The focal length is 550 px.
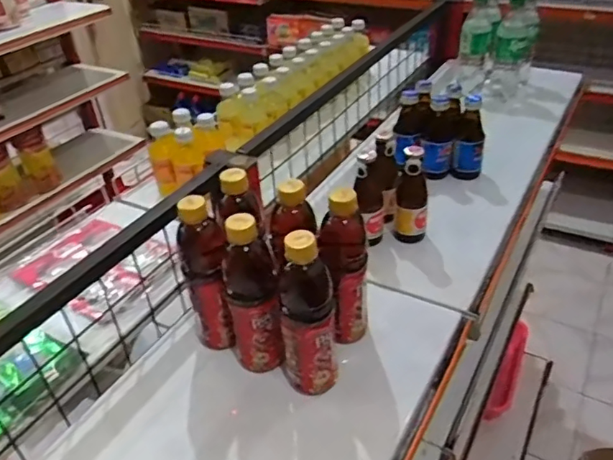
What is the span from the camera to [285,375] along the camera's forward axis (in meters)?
0.602

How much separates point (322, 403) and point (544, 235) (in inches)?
73.41

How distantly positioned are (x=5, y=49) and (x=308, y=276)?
5.274ft

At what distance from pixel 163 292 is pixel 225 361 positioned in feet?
0.414

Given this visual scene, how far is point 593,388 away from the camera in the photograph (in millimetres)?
1841

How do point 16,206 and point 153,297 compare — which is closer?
point 153,297

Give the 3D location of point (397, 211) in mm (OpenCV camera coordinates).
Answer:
(129, -26, 773)

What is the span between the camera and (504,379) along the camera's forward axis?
162.5 centimetres

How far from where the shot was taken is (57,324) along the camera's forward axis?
671 mm

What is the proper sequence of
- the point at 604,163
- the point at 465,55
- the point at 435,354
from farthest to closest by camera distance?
the point at 604,163, the point at 465,55, the point at 435,354

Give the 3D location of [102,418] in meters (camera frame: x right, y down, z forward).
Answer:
(-0.213, 0.197, 0.571)

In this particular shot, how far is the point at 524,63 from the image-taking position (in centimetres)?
106.9

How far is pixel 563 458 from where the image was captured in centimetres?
182.2

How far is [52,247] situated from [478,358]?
70.2cm

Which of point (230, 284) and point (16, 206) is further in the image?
point (16, 206)

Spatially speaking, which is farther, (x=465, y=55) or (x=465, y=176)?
(x=465, y=55)

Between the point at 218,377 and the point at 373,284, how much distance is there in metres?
0.238

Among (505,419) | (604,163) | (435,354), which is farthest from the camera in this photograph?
(604,163)

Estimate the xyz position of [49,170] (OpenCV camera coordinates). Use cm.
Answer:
(-88.7, -20.4, 188.3)

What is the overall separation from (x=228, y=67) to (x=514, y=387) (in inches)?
79.87

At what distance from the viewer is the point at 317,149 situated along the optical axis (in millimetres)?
928

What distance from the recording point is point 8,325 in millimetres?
549

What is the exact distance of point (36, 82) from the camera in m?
2.052
